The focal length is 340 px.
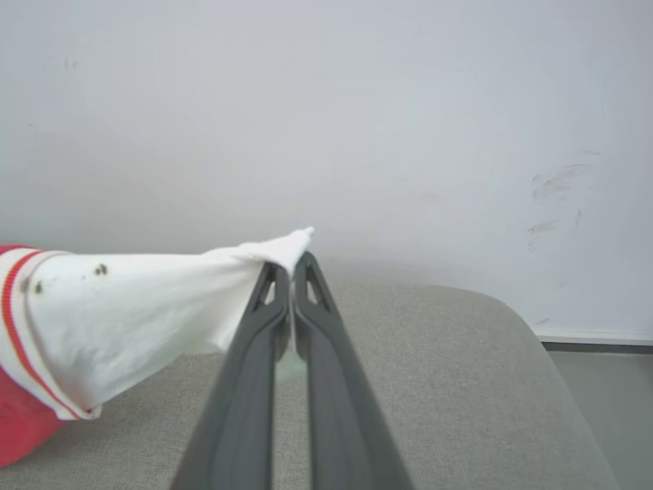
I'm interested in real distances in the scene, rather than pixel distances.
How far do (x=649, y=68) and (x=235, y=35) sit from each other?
55.6 centimetres

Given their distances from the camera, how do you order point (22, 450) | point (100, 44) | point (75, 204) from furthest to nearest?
point (75, 204), point (100, 44), point (22, 450)

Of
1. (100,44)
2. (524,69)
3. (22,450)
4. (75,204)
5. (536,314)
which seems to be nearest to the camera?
(22,450)

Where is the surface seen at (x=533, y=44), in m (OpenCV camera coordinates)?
(0.263, -0.255, 0.440)

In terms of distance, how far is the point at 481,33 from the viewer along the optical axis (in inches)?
16.81

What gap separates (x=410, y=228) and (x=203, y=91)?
411 millimetres

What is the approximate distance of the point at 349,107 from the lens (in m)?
0.474

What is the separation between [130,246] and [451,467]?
24.30 inches

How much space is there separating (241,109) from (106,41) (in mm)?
195

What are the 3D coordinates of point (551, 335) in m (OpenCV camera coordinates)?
(0.467, 0.189, 0.736)

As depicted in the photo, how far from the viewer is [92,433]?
274mm

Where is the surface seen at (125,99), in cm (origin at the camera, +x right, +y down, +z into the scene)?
(-28.9, -21.2, 44.1)

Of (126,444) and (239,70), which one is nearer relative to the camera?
(126,444)

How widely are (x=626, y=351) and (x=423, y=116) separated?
68.3 cm

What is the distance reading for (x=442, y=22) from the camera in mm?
416

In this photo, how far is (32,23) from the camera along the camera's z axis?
0.371m

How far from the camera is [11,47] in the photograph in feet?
1.261

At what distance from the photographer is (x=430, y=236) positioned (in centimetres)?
63.2

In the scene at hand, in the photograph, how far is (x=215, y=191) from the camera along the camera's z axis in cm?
54.7

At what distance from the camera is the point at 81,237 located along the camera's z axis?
0.595 m

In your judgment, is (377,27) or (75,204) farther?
(75,204)

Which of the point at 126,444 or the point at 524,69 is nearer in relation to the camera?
the point at 126,444

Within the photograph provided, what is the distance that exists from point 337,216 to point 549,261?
17.09 inches
